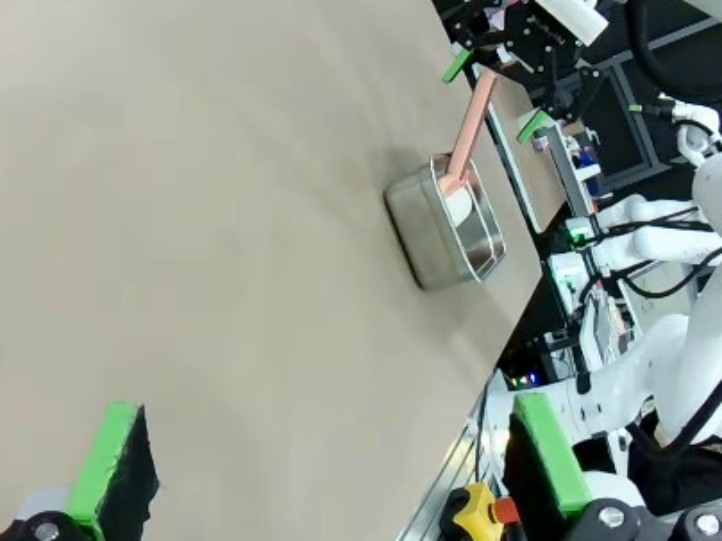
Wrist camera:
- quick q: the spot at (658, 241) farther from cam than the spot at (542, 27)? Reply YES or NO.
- YES
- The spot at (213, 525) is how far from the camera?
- 28.5 centimeters
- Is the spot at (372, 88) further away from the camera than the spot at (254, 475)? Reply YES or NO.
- YES
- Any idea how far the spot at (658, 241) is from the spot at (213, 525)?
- 214.2 centimeters
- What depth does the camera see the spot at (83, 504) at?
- 10.2 centimeters
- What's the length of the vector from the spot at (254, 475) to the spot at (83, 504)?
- 23.1 centimeters
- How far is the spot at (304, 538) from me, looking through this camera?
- 34.1 centimeters
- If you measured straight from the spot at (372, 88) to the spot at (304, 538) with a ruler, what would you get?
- 48.9 centimeters
